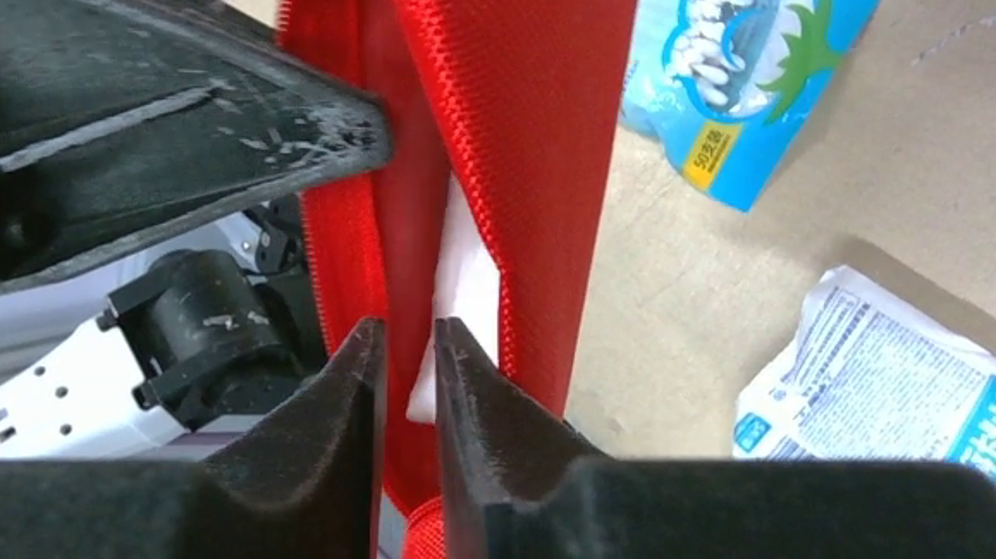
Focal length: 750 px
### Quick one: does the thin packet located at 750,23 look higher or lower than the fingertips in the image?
higher

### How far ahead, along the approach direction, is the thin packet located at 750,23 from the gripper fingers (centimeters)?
15.8

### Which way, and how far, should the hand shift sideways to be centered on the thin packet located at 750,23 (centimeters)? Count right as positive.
+12.5

